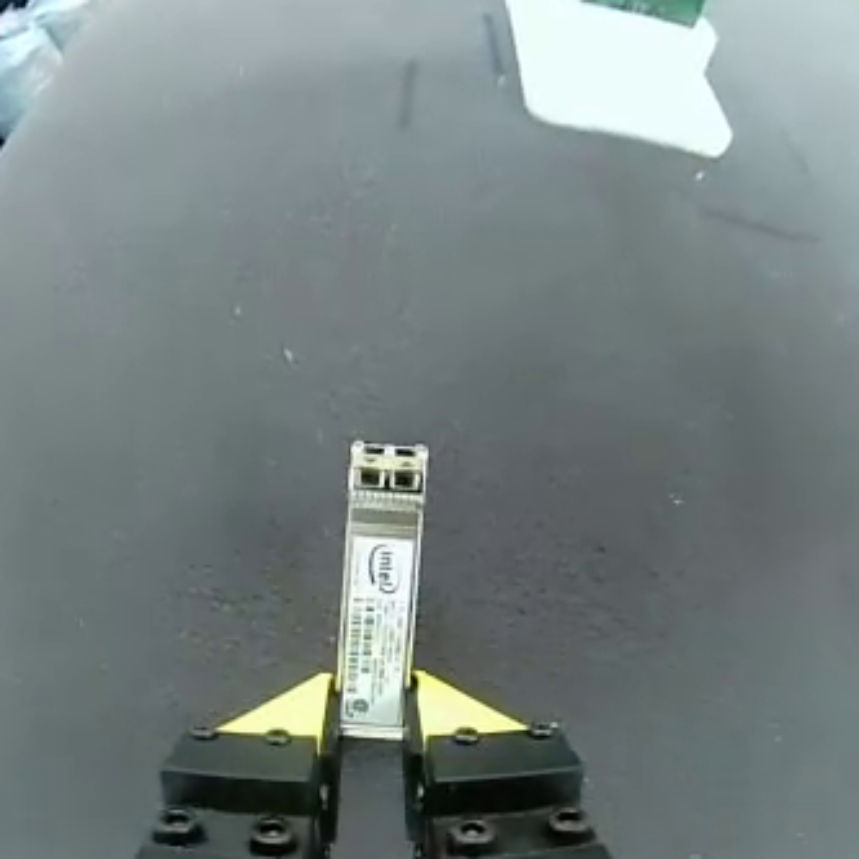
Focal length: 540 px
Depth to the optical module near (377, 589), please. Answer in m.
approx. 0.102 meters
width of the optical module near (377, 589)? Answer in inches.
approx. 0.6 inches
